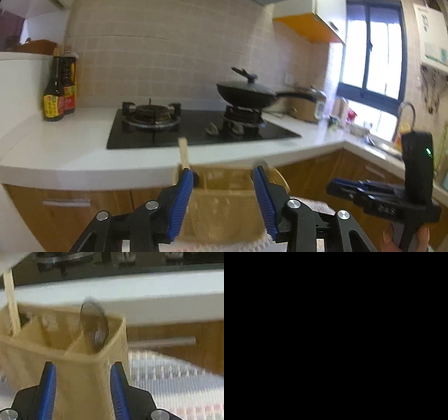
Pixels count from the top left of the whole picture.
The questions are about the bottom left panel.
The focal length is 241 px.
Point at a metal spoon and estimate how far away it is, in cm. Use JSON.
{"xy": [95, 324], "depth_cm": 25.1}
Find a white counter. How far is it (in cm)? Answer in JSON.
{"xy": [163, 289], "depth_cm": 36.6}
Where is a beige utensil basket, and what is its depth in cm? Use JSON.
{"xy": [85, 391], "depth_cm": 23.6}
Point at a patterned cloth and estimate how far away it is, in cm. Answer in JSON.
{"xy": [222, 411], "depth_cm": 26.2}
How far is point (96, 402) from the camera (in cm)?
24.2
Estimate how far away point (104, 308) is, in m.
0.376
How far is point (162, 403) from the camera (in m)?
0.304
